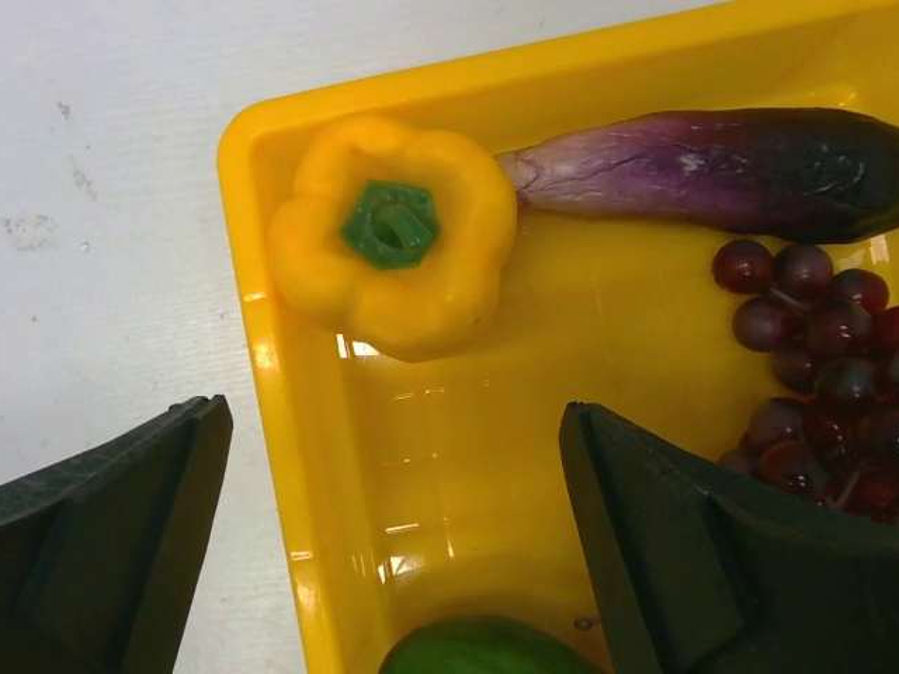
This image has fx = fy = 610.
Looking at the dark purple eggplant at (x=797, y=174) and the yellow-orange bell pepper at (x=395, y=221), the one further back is the dark purple eggplant.
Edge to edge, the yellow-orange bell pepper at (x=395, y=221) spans 7cm.
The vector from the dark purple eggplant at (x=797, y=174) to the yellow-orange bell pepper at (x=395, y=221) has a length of 13cm.
